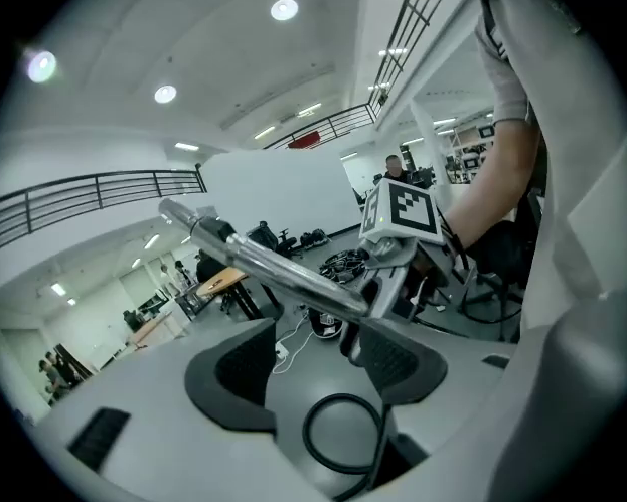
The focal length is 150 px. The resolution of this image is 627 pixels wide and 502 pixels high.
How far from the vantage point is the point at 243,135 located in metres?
5.915

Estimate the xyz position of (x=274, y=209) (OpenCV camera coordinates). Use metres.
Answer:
(-1.043, -1.092, 3.889)

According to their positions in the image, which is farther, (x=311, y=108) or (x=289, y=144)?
(x=311, y=108)

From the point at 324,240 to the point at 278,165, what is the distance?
2301 mm

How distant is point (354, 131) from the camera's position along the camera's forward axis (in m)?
4.259

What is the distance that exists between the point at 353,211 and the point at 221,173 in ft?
12.716

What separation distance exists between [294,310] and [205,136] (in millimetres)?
6826

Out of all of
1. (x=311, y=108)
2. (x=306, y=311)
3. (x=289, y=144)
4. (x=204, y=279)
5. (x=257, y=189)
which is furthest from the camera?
(x=311, y=108)

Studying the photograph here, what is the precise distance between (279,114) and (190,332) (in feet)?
27.779

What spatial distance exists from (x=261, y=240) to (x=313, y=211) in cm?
151.9

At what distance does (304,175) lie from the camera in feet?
11.887

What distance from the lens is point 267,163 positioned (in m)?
3.544

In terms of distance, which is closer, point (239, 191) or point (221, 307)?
point (221, 307)

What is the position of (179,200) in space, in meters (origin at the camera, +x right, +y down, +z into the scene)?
(-3.404, -1.248, 3.032)

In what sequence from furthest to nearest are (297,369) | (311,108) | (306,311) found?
(311,108) > (306,311) > (297,369)

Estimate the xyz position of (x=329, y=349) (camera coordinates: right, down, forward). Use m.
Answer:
(0.127, 0.797, 1.108)

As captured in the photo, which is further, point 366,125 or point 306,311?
point 366,125

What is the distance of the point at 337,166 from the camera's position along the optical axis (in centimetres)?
355.5

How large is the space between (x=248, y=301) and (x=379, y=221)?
1699mm

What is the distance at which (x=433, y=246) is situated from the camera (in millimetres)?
123

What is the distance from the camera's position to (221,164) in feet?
11.858

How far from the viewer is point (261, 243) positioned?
3.616 metres

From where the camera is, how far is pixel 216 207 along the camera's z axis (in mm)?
3992
